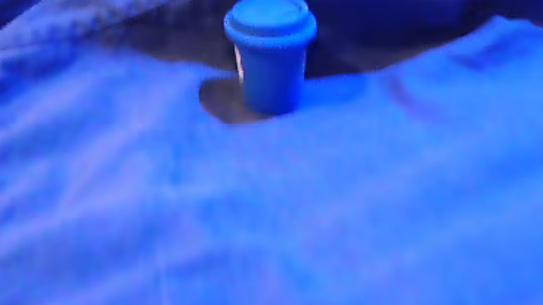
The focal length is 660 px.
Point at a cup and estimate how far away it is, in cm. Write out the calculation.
Location: (272, 25)
Edges: (238, 63), (308, 43)
Apparent size = √((308 − 238)² + (63 − 43)²) = 73 px
True size ≈ 2.9 cm
Depth = focal length × true size / apparent size = 660 × 2.9 / 73 = 26.2 cm
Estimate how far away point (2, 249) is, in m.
0.20
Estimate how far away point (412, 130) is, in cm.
27.1
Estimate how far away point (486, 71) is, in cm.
31.1
